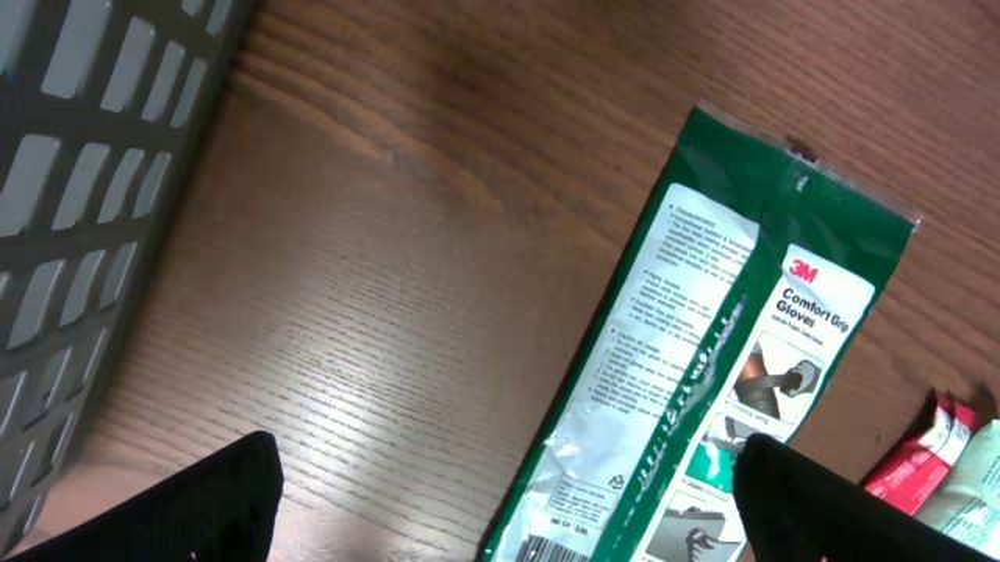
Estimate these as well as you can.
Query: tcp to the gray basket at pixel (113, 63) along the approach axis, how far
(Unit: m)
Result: 0.076 m.
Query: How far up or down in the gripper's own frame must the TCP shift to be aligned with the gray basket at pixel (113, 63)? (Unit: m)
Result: Up by 0.066 m.
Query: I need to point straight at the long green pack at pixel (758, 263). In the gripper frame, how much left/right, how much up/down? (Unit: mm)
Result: Right by 128 mm; down by 30 mm.
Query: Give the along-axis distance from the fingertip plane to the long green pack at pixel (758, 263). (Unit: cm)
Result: 16.1 cm.
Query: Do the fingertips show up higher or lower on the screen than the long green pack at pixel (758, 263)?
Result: Lower.
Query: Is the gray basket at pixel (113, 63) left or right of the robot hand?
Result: Left.
